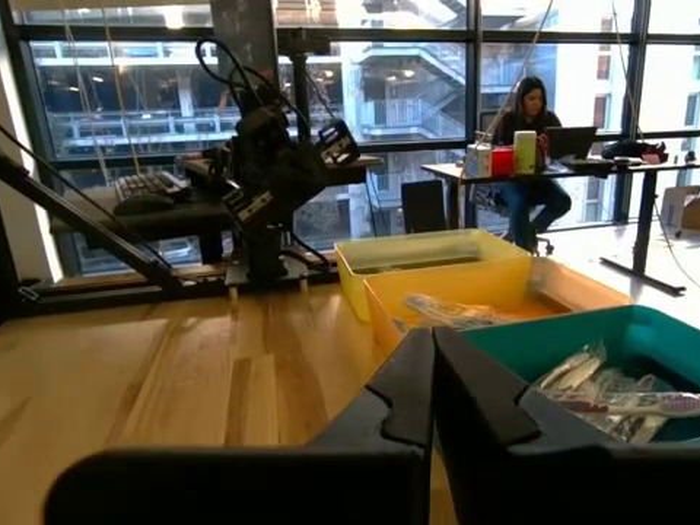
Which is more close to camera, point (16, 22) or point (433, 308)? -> Point (433, 308)
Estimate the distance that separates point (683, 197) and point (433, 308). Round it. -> 4.3 metres
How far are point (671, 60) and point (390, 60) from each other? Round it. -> 2.5 metres
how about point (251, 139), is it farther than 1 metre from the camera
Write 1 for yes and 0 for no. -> 0
